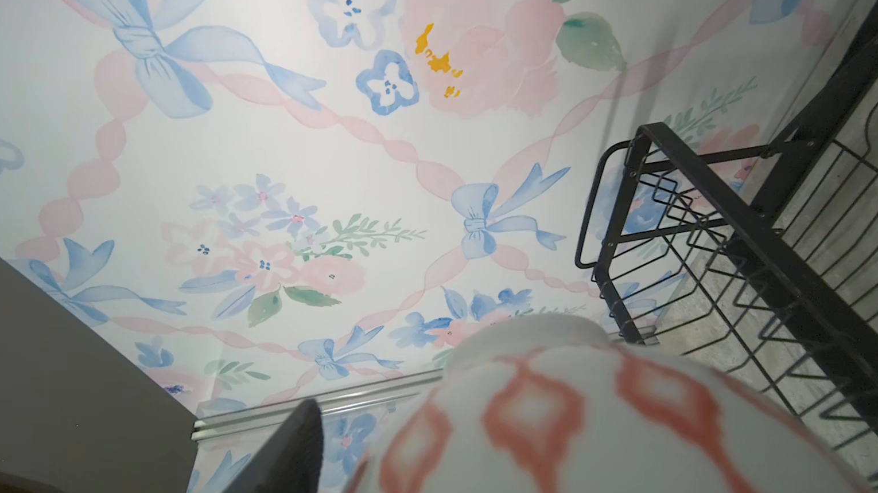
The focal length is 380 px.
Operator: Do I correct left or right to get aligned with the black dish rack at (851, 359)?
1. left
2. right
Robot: 2
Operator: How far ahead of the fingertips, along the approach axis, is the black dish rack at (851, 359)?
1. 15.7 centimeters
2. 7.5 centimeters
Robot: 2
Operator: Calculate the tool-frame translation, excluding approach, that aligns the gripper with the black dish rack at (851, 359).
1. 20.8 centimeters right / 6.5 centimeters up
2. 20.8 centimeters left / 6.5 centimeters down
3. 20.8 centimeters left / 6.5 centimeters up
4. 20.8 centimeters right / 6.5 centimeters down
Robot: 4
